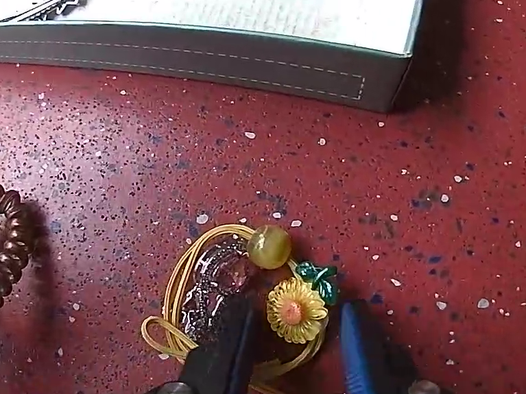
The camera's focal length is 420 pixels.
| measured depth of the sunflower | 0.12 metres |
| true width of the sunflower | 0.02 metres |
